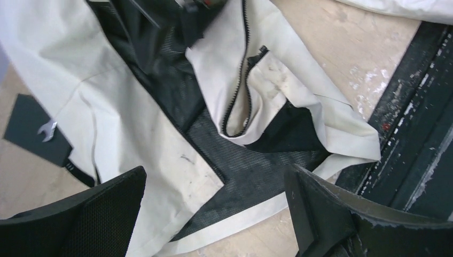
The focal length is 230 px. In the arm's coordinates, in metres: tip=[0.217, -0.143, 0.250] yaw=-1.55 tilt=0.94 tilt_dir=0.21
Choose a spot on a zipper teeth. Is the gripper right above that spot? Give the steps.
Zipper teeth: at (244, 17)
Going straight down, the gripper lands at: (260, 155)
Error right in the picture: about -0.010 m
Error up in the picture: about 0.189 m
Picture right, in the arm's axes = (cos(yaw), sin(yaw)) = (cos(-1.55), sin(-1.55)) = (0.021, -1.000)
Picture up, in the arm's axes = (-sin(yaw), cos(yaw)) = (1.000, 0.021)
Move = error right * picture right + error up * picture up = -0.010 * (0.021, -1.000) + 0.189 * (1.000, 0.021) = (0.189, 0.014) m
Target = tip + move = (0.217, -0.143) + (0.189, 0.014) = (0.406, -0.129) m
Distance to move = sqrt(0.189^2 + 0.014^2) = 0.190 m
Lined up (within 0.02 m)? 0.190 >= 0.02, so no
